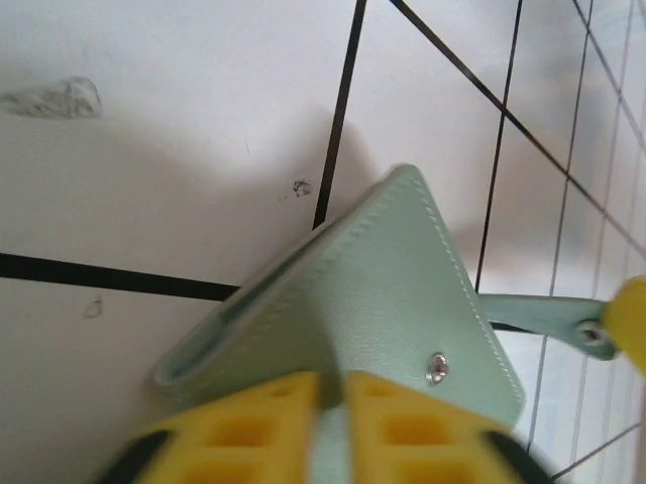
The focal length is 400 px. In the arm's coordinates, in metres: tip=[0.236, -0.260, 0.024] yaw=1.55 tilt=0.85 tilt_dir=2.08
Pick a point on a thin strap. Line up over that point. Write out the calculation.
Thin strap: pixel (540, 312)
Going straight down, the gripper lands at: (327, 389)
Offset right in the picture ≈ 0.083 m
Offset up in the picture ≈ 0.008 m
Picture right, in the arm's axes = (cos(yaw), sin(yaw)) = (cos(1.55), sin(1.55)) = (0.021, 1.000)
Picture up, in the arm's axes = (-sin(yaw), cos(yaw)) = (-1.000, 0.021)
Move = offset right × picture right + offset up × picture up = 0.083 × (0.021, 1.000) + 0.008 × (-1.000, 0.021) = (-0.006, 0.083) m
Goal = tip + move = (0.236, -0.260) + (-0.006, 0.083) = (0.230, -0.177) m
Length of the move = √((-0.006)² + 0.083²) = 0.083 m
Lined up before moving (within 0.02 m)? 0.083 ≥ 0.02, so no
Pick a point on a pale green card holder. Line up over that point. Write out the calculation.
Pale green card holder: pixel (373, 292)
Going straight down, the gripper lands at: (327, 389)
Offset right in the picture ≈ 0.010 m
Offset up in the picture ≈ 0.022 m
Picture right, in the arm's axes = (cos(yaw), sin(yaw)) = (cos(1.55), sin(1.55)) = (0.021, 1.000)
Picture up, in the arm's axes = (-sin(yaw), cos(yaw)) = (-1.000, 0.021)
Move = offset right × picture right + offset up × picture up = 0.010 × (0.021, 1.000) + 0.022 × (-1.000, 0.021) = (-0.022, 0.010) m
Goal = tip + move = (0.236, -0.260) + (-0.022, 0.010) = (0.214, -0.250) m
Length of the move = √((-0.022)² + 0.010²) = 0.024 m
Lined up before moving (within 0.02 m)? 0.024 ≥ 0.02, so no
